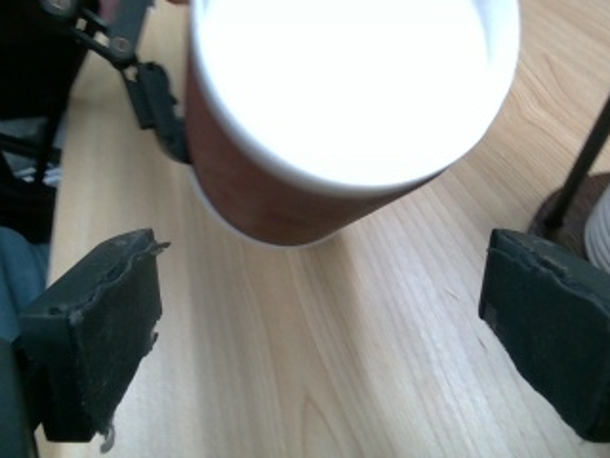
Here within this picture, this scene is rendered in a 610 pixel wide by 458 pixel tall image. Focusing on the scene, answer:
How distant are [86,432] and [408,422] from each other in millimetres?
137

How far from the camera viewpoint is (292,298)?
0.680 feet

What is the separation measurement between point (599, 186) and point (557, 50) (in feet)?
0.449

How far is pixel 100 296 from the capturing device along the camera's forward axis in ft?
0.223

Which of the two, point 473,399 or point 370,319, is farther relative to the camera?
point 370,319

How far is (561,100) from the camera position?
10.51 inches

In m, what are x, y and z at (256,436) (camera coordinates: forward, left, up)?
(0.172, 0.020, -0.087)

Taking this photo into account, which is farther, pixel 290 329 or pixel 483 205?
pixel 483 205

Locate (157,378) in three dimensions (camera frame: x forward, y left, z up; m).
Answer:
(0.191, 0.070, -0.070)

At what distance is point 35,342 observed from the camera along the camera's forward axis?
61 mm

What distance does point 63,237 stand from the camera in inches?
9.84

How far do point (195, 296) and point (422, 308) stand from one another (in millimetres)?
114

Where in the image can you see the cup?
(284, 205)

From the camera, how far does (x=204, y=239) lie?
23.6 cm

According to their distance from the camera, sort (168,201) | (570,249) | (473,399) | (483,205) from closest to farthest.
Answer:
1. (473,399)
2. (570,249)
3. (483,205)
4. (168,201)

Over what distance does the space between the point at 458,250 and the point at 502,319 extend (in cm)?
12.6

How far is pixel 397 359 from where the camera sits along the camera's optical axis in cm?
18.4

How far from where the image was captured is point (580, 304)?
71mm
